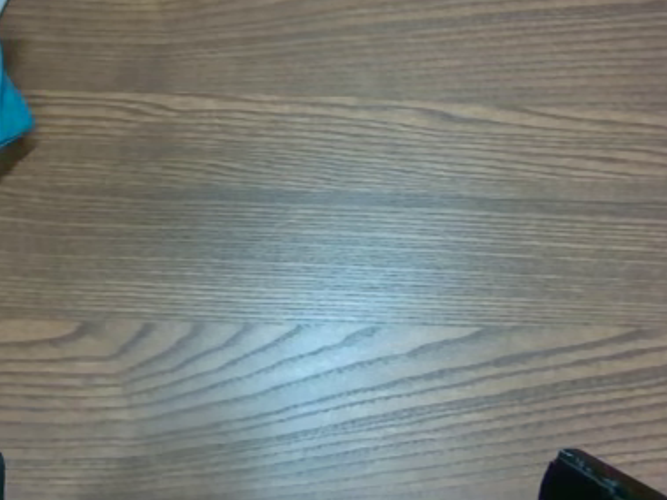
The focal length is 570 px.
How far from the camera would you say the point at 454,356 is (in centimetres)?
36.7

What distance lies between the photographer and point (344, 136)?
40.2cm

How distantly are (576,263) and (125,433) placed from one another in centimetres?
31.0

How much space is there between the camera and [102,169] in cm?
36.6

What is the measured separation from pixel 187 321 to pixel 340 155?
153 millimetres

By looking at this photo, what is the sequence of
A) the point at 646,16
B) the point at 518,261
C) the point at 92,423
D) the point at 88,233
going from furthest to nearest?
the point at 646,16
the point at 518,261
the point at 88,233
the point at 92,423

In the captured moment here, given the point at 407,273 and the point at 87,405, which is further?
the point at 407,273

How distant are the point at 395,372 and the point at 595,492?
10.91 inches

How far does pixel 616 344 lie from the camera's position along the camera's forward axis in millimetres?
388

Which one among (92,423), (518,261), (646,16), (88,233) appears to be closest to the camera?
(92,423)

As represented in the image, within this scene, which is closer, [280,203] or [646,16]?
[280,203]

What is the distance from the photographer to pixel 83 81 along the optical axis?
15.08 inches

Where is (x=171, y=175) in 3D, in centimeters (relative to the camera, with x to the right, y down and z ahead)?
(-10.8, -5.0, 37.3)

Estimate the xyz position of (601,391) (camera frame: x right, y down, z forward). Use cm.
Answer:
(16.8, 9.0, 37.6)

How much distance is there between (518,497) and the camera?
0.35 m

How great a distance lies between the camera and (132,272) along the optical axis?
34.9cm

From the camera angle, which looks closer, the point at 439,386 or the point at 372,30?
the point at 439,386

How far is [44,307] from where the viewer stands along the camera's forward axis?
33.4 centimetres

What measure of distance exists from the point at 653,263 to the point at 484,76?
17.5 cm

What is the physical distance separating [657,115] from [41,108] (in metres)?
0.44

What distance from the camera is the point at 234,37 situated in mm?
412

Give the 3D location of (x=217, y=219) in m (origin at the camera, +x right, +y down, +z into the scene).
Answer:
(-0.077, -0.020, 0.369)

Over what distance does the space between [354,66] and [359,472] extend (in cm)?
27.8
